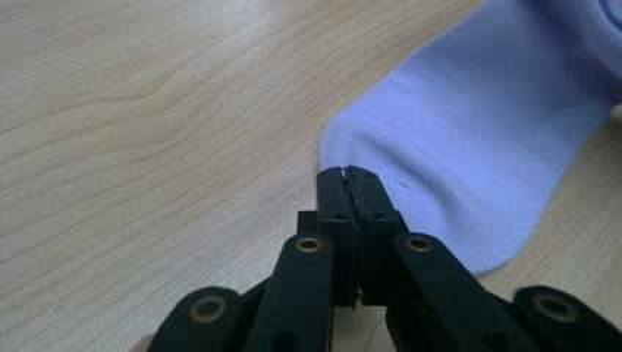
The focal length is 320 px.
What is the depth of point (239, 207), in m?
0.11
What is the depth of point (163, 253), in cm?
10.1
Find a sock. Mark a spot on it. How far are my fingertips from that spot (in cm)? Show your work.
Where the fingertips would meet: at (338, 197), depth ~ 11.4 cm
Sock: at (470, 128), depth ~ 12.3 cm
Forward = object depth - fingertip depth = 12.3 - 11.4 = 0.9 cm
Right of the fingertips ~ 5.2 cm
Down from the fingertips ~ -2.6 cm
Total distance = sqrt(forward**2 + right**2 + down**2) = sqrt(0.9**2 + 5.2**2 + (-2.6)**2) = 5.9 cm
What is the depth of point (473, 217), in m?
0.10
